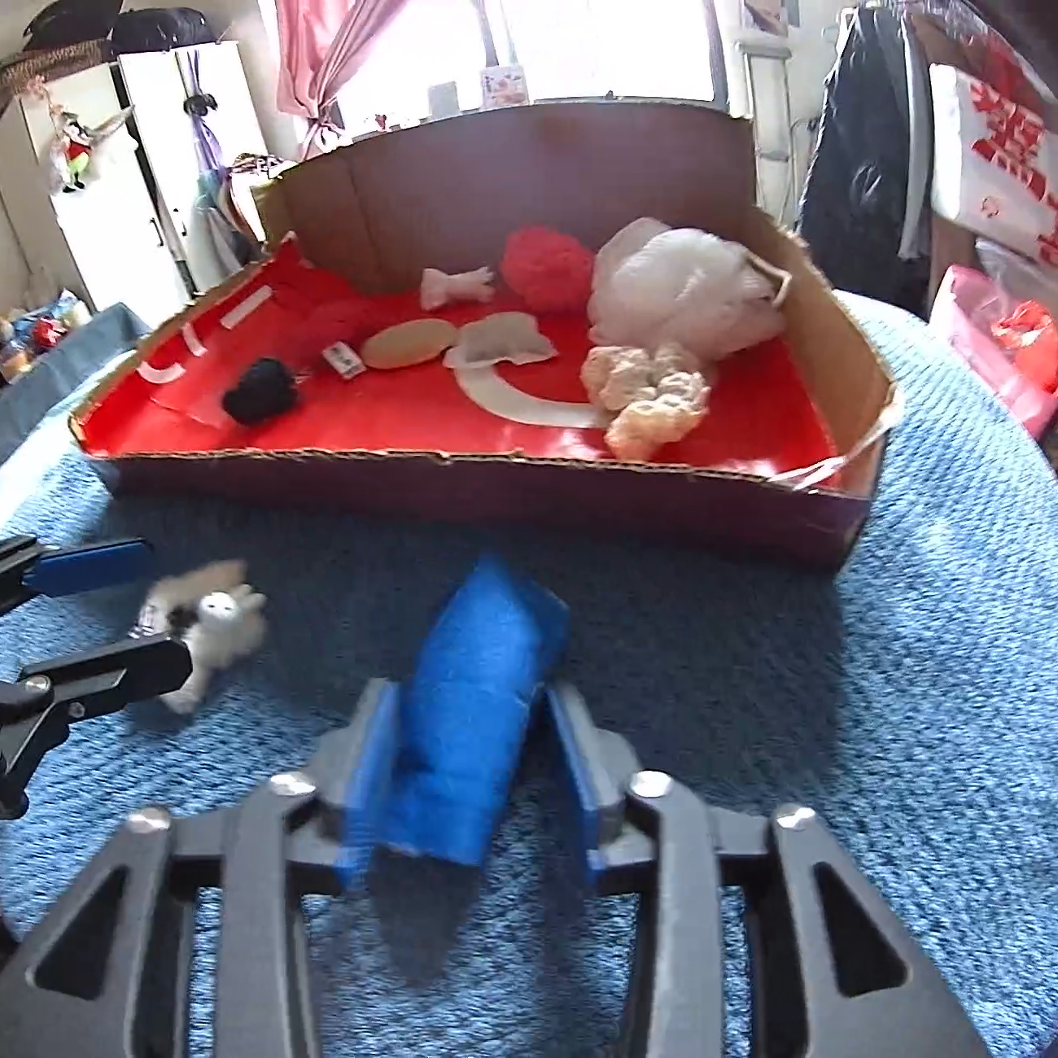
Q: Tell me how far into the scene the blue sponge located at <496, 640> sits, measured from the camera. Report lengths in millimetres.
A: It's 117 millimetres away.
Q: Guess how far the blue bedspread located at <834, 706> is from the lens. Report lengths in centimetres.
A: Approximately 10.6 centimetres.
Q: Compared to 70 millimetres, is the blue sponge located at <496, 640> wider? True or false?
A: False
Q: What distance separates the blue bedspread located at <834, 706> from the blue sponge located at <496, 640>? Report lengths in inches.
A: That's roughly 3.8 inches.
